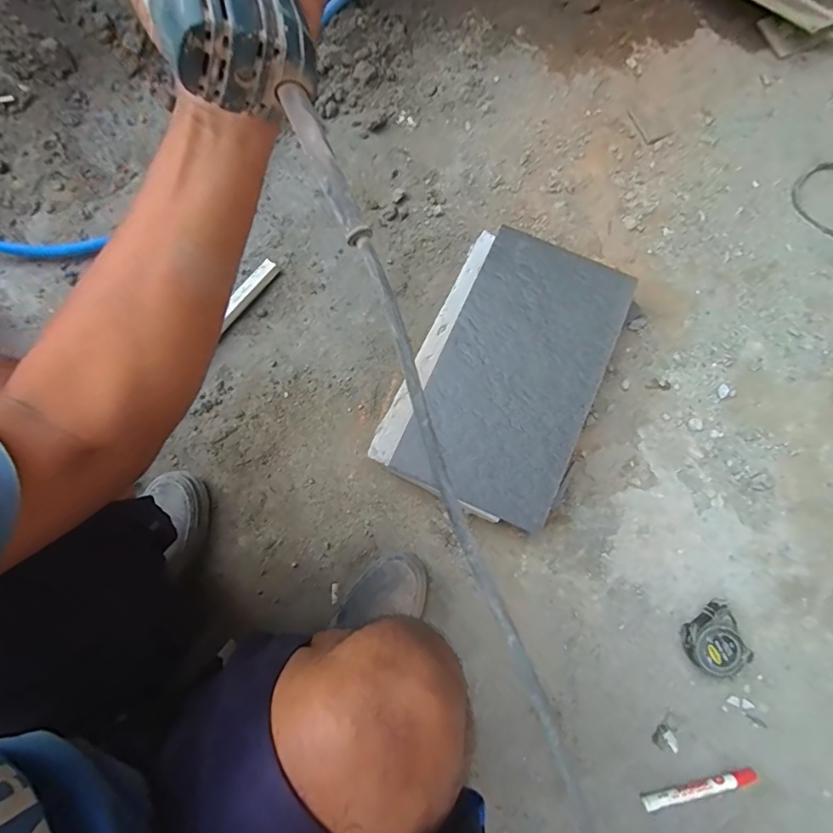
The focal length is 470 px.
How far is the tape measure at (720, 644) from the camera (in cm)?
61.7
